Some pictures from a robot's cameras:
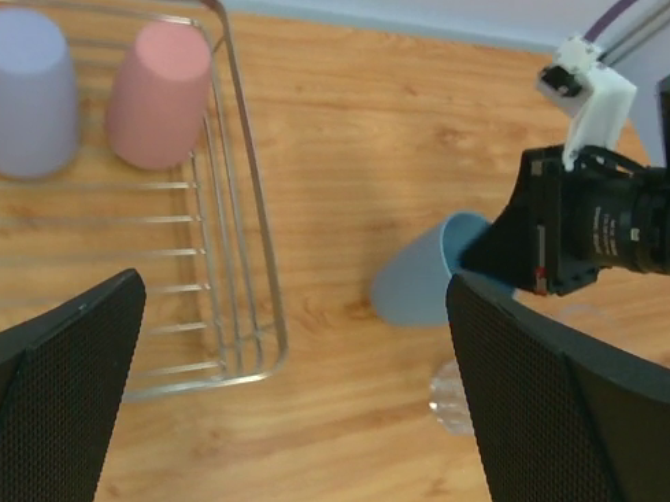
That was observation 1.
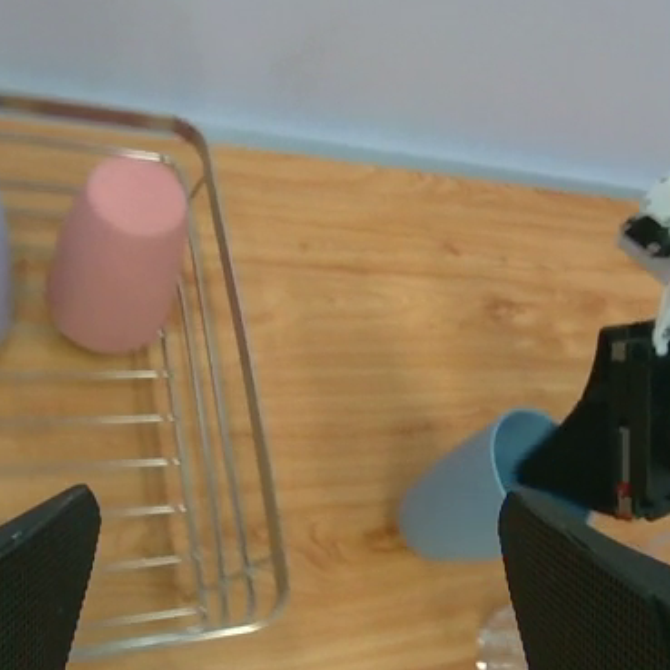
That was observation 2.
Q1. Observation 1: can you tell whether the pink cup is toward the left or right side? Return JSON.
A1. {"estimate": "left"}

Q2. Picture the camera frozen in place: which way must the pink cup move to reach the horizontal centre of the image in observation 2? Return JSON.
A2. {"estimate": "right"}

